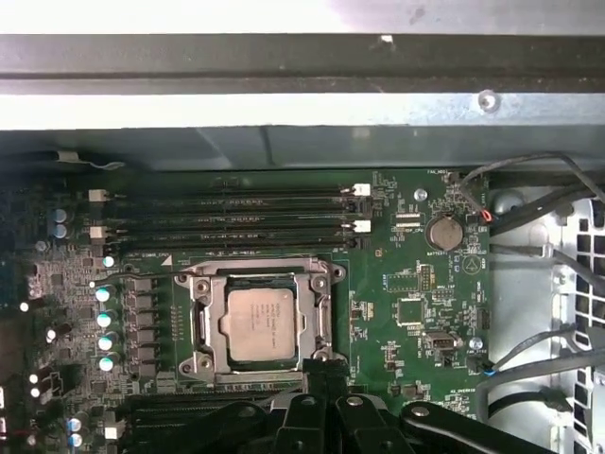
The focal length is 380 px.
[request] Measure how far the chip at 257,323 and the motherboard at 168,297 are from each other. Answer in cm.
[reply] The chip at 257,323 and the motherboard at 168,297 sit about 6 centimetres from each other.
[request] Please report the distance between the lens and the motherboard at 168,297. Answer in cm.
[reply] The motherboard at 168,297 lies at roughly 23 centimetres from the camera.
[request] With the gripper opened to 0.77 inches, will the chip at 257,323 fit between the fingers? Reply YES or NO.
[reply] NO
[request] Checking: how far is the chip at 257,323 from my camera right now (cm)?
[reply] The camera is separated from the chip at 257,323 by 22 centimetres.
